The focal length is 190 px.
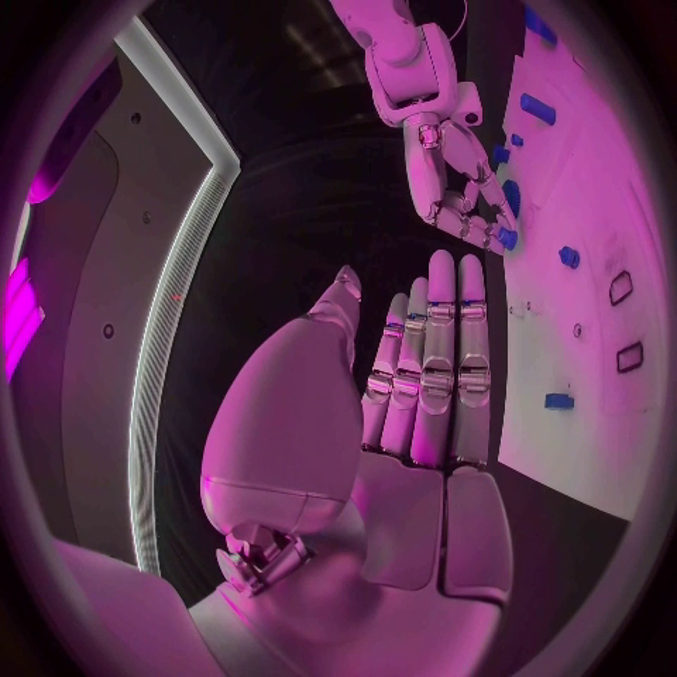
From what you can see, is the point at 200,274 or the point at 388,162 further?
the point at 200,274

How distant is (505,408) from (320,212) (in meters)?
0.790

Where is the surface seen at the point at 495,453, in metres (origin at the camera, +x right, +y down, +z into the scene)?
(0.206, 0.121, 0.192)

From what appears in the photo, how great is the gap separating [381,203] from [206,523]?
135.5cm

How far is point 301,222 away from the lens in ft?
2.447

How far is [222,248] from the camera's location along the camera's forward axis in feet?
2.871

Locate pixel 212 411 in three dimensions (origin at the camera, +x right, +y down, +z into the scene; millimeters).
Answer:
(-581, 252, 728)

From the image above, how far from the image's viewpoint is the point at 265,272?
752 millimetres

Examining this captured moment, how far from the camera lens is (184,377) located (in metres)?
0.817

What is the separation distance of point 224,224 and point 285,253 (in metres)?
0.531

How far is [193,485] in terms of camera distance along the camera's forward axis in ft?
2.213

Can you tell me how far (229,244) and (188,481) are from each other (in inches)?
39.24

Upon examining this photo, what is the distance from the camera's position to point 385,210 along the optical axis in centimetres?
65.4

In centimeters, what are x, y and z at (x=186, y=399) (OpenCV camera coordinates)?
(-80.1, 24.4, 78.7)

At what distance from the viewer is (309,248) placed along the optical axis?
710 mm

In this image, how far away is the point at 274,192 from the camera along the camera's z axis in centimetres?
83.2

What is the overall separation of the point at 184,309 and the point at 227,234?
1.439 ft

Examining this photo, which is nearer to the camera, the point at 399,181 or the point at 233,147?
the point at 399,181

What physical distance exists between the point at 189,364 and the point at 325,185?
3.186 feet

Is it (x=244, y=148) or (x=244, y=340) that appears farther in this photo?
(x=244, y=148)

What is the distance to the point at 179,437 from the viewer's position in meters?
0.769
